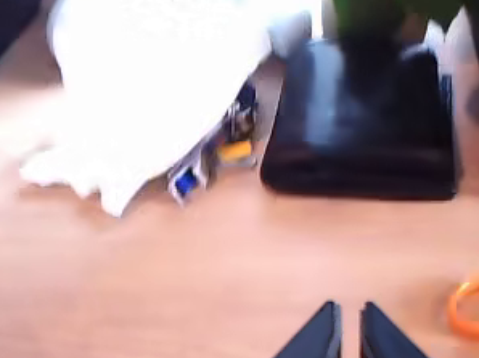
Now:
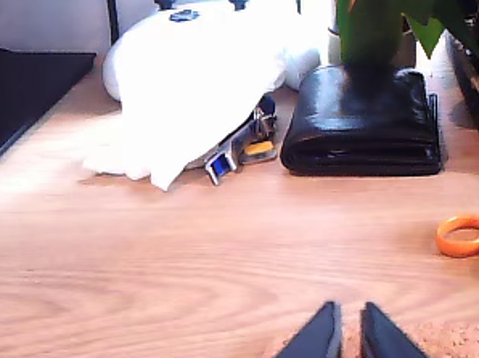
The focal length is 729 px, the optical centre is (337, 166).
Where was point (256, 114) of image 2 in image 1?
[232, 110]
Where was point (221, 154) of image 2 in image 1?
[188, 168]
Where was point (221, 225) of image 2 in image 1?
[186, 272]
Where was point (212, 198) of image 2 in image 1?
[177, 227]
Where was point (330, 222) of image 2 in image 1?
[319, 273]
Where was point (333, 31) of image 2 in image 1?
out of view
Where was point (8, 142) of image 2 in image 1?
out of view
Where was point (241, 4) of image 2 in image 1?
out of view
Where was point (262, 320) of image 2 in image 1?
out of view
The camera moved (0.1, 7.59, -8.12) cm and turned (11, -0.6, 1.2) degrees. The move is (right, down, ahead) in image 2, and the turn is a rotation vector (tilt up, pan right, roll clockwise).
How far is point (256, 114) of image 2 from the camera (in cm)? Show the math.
Match in image 1: (232, 110)
Lens distortion: small
Corrected for the turn = (232, 110) rotated by (-11, 0.6, -1.2) degrees = (240, 253)
Disparity in y = 253 − 114 = 139 px
Pixels from centre = 253 − 166 = 87 px
Depth = (focal length × move down − pixels from centre × move ahead) ÷ disparity = (729 × 7.59 − 87 × (-8.12)) ÷ 139 = (5533.11 − (-706.44)) ÷ 139 = 6239.55 ÷ 139 = 44.9 cm
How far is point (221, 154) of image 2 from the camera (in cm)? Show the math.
Match in image 1: (188, 168)
Lens distortion: small
Corrected for the turn = (188, 168) rotated by (-11, 0.6, -1.2) degrees = (195, 313)
Disparity in y = 313 − 154 = 159 px
Pixels from centre = 313 − 166 = 147 px
Depth = (focal length × move down − pixels from centre × move ahead) ÷ disparity = (729 × 7.59 − 147 × (-8.12)) ÷ 159 = (5533.11 − (-1193.64)) ÷ 159 = 6726.75 ÷ 159 = 42.3 cm
